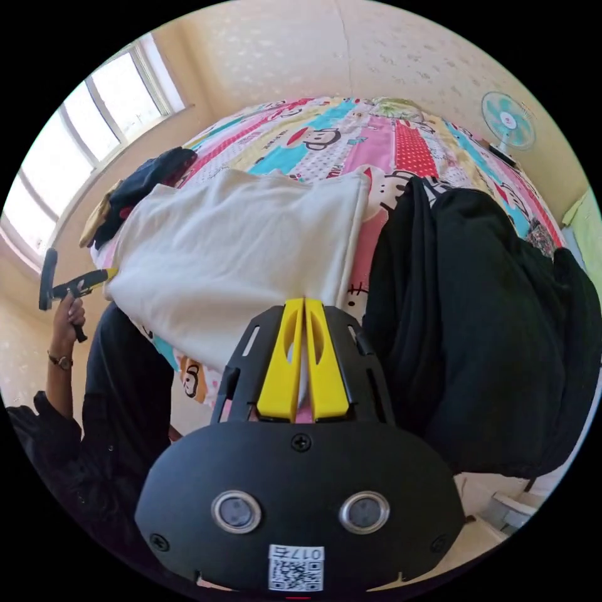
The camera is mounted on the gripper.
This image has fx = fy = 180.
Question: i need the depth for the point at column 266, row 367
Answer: Approximately 0.075 meters

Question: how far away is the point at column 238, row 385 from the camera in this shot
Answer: Approximately 0.067 meters

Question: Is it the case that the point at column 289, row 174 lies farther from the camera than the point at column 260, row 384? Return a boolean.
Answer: True

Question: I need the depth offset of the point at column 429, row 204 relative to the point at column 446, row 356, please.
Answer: Approximately 0.068 meters

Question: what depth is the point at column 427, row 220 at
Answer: Approximately 0.148 meters

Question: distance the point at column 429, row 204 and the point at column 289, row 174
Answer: Approximately 0.279 meters

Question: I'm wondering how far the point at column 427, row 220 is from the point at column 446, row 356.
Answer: Approximately 0.148 meters

